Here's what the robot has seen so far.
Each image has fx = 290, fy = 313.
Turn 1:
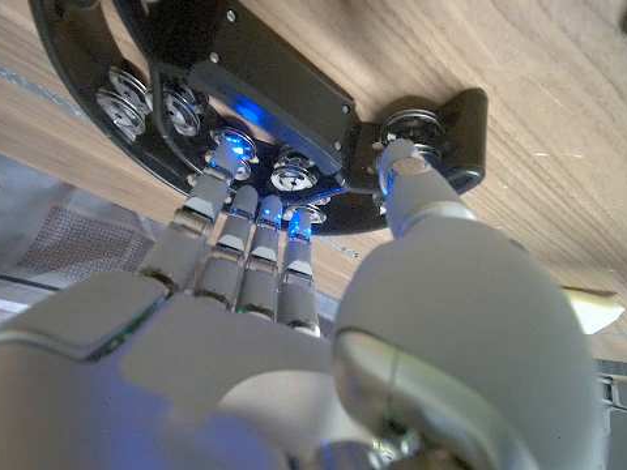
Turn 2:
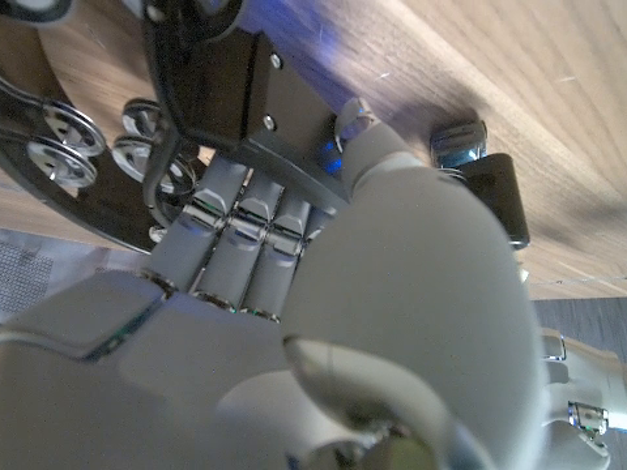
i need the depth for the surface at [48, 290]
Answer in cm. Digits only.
48.8
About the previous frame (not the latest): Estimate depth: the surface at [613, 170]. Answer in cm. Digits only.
19.7
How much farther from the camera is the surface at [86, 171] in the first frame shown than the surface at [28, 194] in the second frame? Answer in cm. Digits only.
5.6
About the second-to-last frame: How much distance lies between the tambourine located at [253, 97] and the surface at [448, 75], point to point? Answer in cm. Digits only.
10.1
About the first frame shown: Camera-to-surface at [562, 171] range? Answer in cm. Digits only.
20.6
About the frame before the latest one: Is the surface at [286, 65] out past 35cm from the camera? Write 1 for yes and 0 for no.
0
